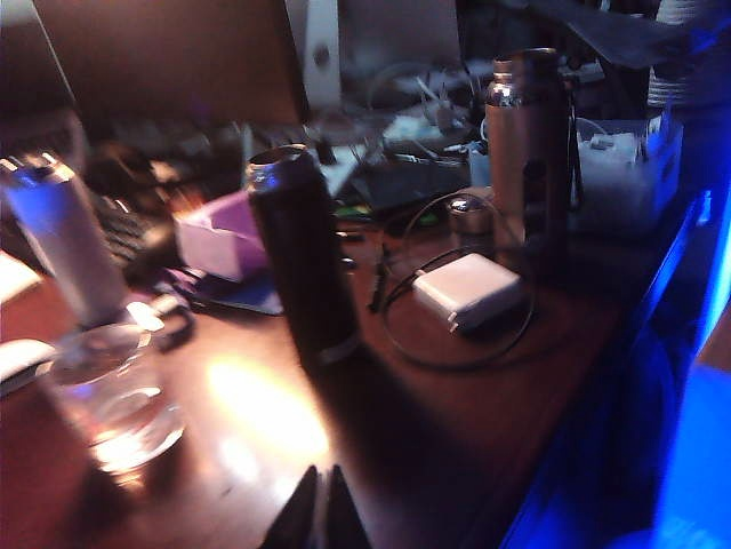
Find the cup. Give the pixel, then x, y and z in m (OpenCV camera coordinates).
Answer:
[110,397], at (-0.193, 0.092, 0.385)

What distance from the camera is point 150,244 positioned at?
67.2cm

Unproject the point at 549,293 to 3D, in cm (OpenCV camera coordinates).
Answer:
(17.5, 2.0, 51.3)

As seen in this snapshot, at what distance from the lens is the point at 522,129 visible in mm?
472

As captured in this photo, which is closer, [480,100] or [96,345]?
[96,345]

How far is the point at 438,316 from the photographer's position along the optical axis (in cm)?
51.2

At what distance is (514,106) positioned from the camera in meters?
0.465

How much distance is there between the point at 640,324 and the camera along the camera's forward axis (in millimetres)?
485

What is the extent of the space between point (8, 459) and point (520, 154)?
52.8 cm

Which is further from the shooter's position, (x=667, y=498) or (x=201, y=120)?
(x=201, y=120)

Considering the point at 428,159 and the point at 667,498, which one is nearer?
the point at 667,498

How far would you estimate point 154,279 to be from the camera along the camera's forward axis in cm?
67.2

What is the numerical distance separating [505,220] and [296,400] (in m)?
0.271

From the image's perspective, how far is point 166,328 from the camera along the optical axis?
58.4cm

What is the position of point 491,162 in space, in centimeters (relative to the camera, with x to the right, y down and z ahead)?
(11.9, -10.9, 51.6)

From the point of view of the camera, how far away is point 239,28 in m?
0.723

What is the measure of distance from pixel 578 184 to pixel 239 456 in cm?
40.7

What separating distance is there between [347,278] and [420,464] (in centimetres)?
16.4
